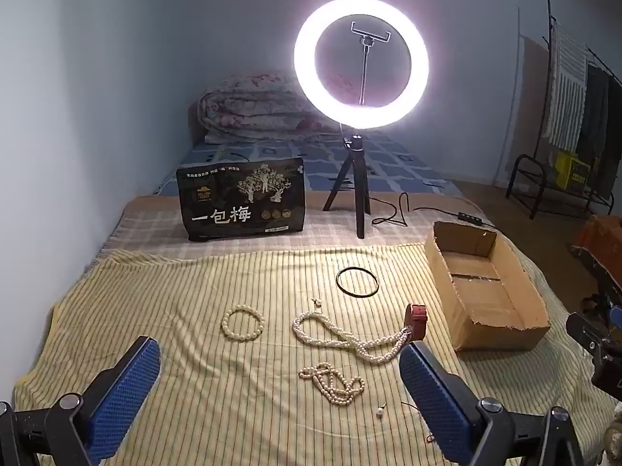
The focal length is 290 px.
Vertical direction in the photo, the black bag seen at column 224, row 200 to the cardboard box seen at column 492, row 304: down.
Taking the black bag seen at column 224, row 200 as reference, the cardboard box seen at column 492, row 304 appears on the right side in the photo.
